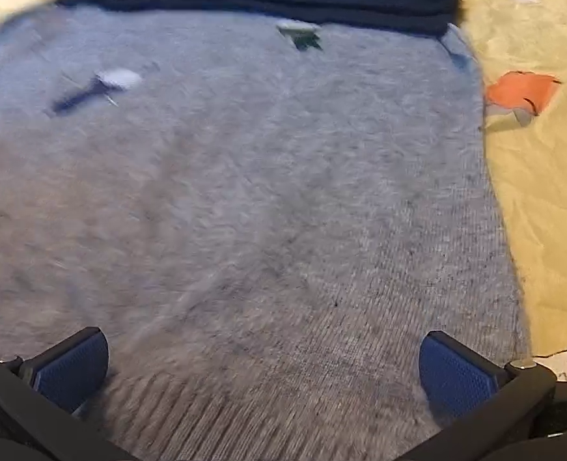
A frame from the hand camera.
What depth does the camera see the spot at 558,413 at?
7.8cm.
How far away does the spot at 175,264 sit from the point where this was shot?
17.8cm.
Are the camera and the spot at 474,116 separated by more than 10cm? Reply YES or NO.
YES.
